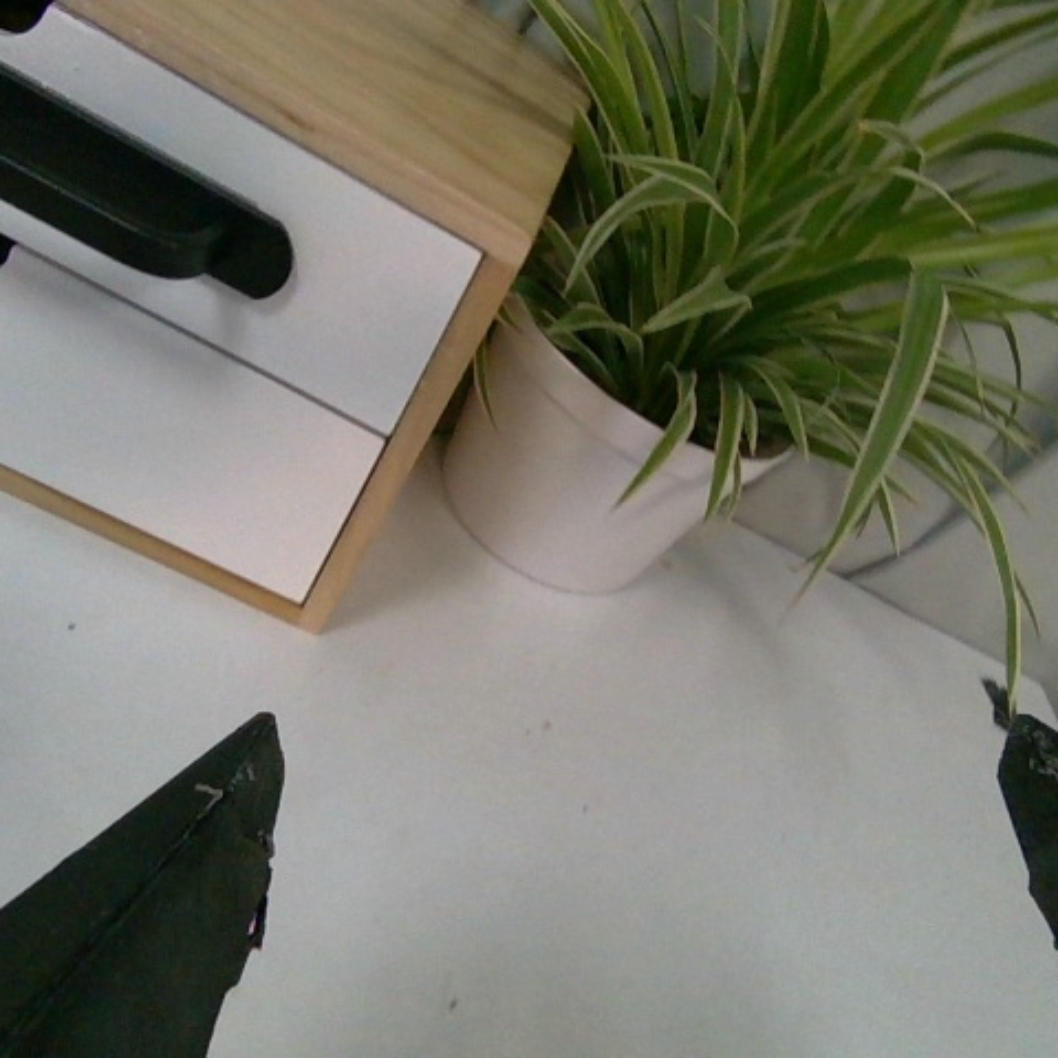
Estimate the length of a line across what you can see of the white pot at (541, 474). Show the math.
Real size ≈ 13.5 cm
Edges: (468, 399), (662, 551)
Apparent size = √((662 - 468)² + (551 - 399)²) = 246 px
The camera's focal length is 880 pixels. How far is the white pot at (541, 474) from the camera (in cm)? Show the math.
Distance = focal length · real size / apparent size = 880 · 13.5 / 246 = 48.3 cm
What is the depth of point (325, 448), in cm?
32.9
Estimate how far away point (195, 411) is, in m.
0.326
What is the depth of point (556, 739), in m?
0.427
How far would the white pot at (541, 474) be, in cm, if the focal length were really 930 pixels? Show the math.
Distance = focal length · real size / apparent size = 930 · 13.5 / 246 = 51.0 cm
